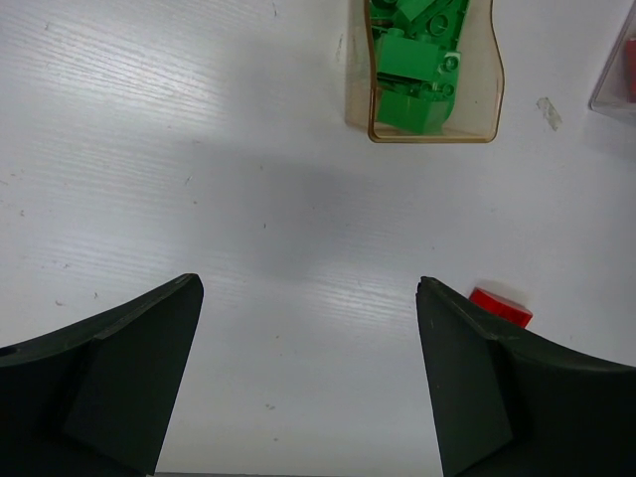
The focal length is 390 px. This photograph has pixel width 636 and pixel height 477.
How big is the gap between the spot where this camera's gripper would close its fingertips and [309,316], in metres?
0.180

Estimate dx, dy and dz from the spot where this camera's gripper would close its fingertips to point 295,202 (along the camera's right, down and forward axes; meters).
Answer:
(-0.010, -0.046, 0.138)

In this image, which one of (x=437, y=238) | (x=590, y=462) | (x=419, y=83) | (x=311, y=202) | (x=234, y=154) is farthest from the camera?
(x=437, y=238)

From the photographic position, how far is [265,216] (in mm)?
287

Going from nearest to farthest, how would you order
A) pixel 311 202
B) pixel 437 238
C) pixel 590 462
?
pixel 590 462 → pixel 311 202 → pixel 437 238

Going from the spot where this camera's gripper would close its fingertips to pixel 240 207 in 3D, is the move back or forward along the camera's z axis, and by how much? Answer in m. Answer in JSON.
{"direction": "forward", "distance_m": 0.132}

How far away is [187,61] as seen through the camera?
0.795 ft

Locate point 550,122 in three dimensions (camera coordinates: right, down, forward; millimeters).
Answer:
(183, -94, 305)

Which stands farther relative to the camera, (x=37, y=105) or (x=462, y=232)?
(x=462, y=232)

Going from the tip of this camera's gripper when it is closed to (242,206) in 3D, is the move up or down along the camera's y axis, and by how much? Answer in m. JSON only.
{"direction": "up", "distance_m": 0.042}

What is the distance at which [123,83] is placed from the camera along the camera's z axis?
240 mm

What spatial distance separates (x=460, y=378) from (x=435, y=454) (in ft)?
1.253

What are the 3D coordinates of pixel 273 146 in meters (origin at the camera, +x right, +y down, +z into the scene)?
(-0.031, -0.066, 0.271)

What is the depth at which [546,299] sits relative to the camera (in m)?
0.368

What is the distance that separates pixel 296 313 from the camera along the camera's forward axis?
1.052 feet

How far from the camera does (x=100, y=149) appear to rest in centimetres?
25.0

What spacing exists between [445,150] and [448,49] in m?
0.072

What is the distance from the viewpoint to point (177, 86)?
24.6 cm

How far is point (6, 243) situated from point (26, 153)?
0.211 ft

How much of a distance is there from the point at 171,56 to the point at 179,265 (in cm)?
14.1

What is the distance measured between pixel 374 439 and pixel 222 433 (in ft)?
0.493

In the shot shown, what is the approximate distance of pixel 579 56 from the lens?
0.954 ft

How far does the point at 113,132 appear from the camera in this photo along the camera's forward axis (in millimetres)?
248

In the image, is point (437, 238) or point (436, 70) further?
point (437, 238)

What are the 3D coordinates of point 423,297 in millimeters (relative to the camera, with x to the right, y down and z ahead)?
(36, 19, 134)

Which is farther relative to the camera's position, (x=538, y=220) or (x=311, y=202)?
(x=538, y=220)

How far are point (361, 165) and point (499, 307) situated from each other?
0.174 metres
